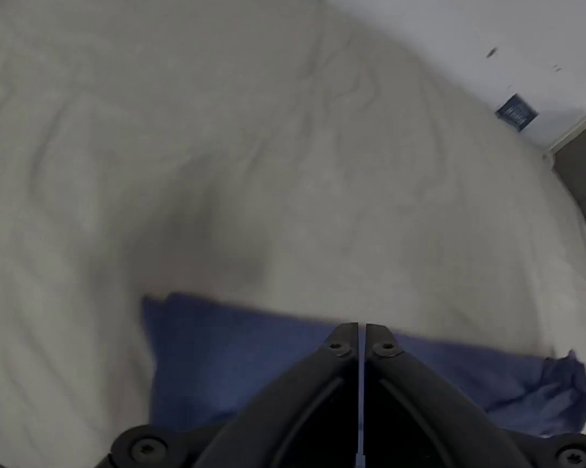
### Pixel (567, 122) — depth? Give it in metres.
0.93 metres.

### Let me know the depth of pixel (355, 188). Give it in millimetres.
378 millimetres.

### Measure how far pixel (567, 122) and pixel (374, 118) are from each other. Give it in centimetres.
121 centimetres.

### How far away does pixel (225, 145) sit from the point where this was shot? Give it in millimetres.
324 millimetres.

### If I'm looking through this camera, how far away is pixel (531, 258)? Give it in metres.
0.51 metres.

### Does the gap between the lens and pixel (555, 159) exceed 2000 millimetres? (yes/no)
No.

